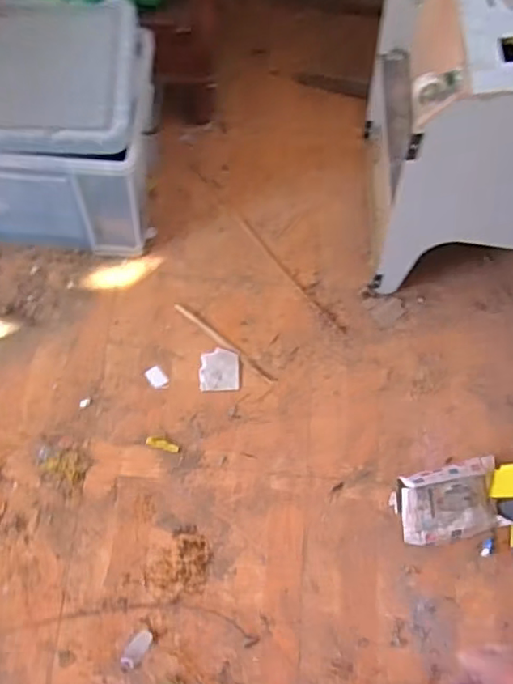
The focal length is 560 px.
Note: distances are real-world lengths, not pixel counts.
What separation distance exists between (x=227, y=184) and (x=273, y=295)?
0.411 metres

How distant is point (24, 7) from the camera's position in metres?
1.643

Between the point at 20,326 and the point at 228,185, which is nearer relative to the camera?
the point at 20,326

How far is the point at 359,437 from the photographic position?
1.528 metres

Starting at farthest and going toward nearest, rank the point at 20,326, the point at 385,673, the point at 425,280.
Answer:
the point at 425,280 > the point at 20,326 > the point at 385,673

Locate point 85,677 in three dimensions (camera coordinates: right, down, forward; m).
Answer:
(-0.402, 0.787, 1.162)

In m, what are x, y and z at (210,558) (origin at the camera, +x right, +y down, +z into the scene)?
(-0.115, 0.548, 1.331)

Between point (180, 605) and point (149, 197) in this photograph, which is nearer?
point (180, 605)

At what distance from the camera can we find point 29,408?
58.59 inches

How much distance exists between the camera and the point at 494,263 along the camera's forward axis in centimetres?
182.1

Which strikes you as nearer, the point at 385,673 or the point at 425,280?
the point at 385,673

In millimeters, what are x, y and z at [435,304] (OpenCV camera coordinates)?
(519, -86, 1744)

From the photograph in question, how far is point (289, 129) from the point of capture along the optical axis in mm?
2029

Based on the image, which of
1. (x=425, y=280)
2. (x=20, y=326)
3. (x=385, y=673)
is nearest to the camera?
(x=385, y=673)

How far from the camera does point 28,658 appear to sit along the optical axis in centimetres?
116.6

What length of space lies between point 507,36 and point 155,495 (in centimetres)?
123.0

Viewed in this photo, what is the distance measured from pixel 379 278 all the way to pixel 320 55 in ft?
3.238

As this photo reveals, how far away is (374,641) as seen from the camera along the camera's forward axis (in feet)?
4.190

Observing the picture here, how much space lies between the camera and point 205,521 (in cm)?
137.7

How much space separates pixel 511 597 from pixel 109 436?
3.644 feet

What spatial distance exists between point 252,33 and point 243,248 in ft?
2.978

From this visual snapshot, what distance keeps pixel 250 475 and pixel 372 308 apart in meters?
0.631

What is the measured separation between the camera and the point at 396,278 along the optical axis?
1697mm
